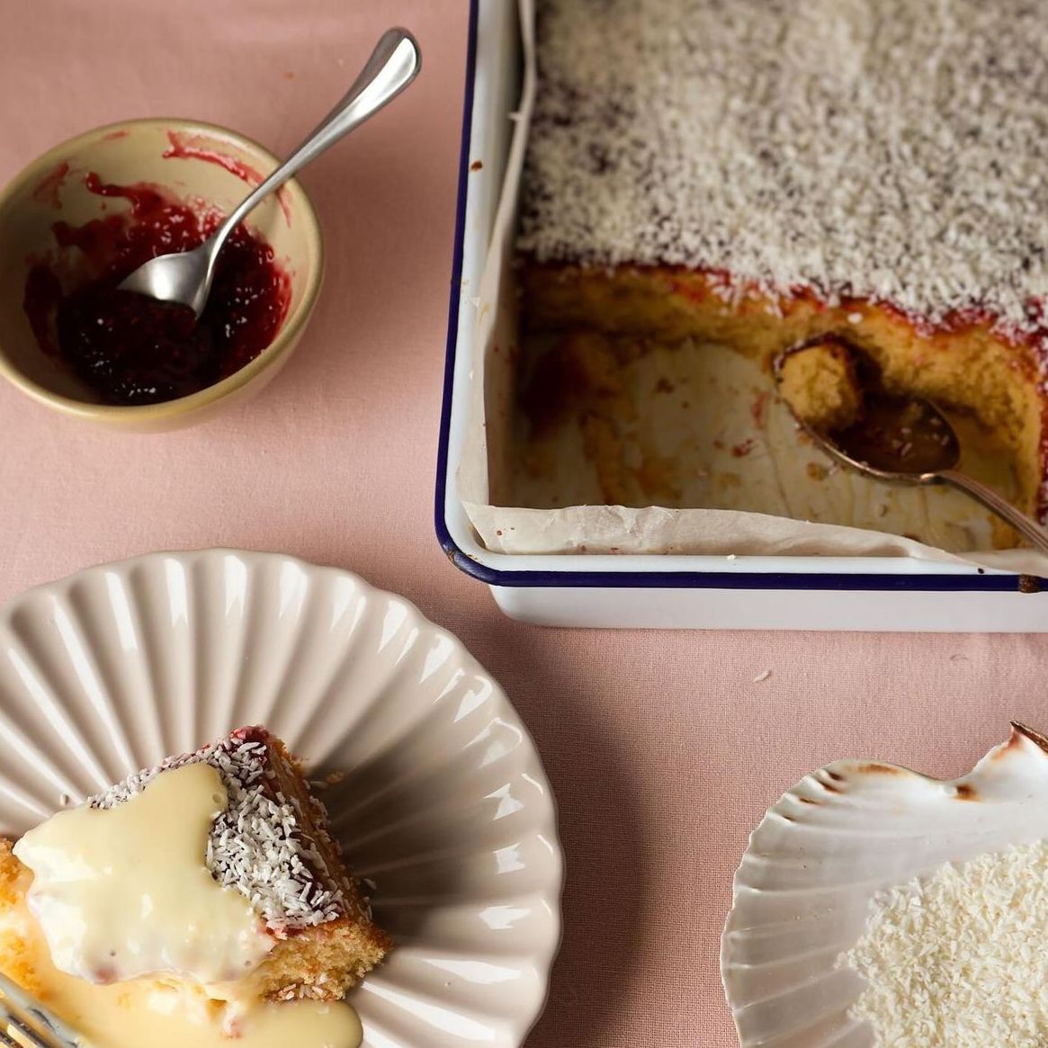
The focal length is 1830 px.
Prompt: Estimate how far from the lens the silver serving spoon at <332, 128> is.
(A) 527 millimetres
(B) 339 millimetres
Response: A

